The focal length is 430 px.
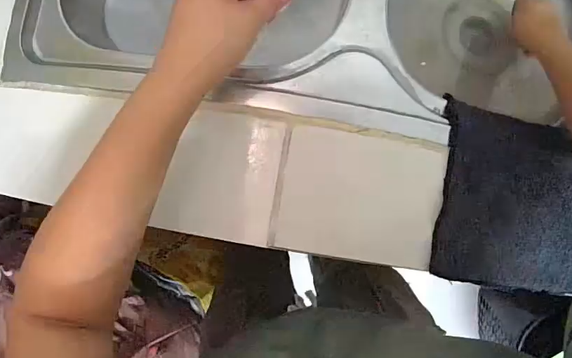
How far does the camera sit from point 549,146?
364 mm

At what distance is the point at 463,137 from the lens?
36.4 centimetres

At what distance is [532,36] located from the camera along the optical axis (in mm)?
376

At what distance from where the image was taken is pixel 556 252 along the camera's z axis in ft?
1.205

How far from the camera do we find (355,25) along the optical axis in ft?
1.250

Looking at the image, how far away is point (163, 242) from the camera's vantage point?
38.67 inches
